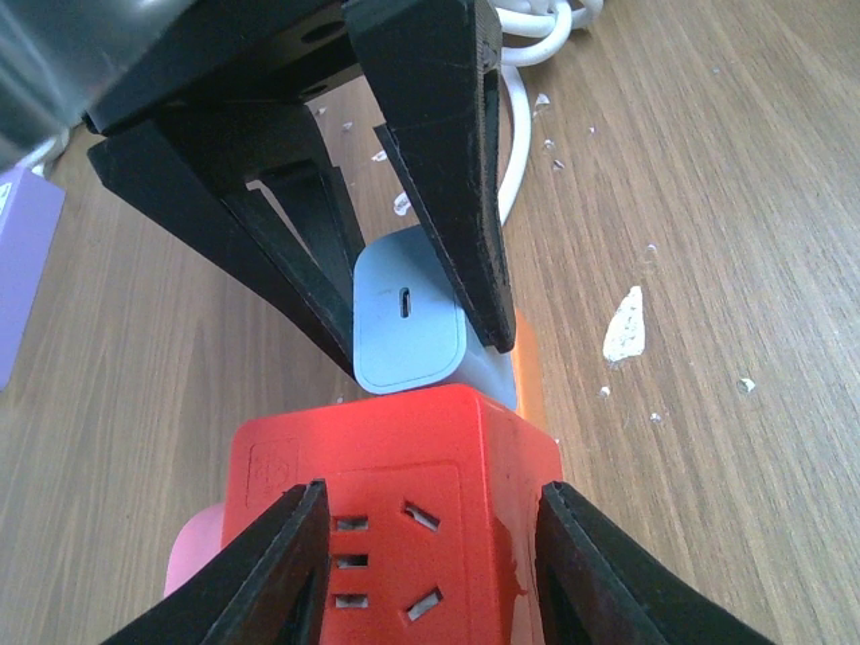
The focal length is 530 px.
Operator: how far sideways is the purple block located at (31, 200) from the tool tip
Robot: 0.28 metres left.
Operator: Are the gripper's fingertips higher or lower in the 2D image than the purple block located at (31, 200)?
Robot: Lower.
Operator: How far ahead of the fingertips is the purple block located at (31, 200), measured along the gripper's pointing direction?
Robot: Around 0.30 metres.
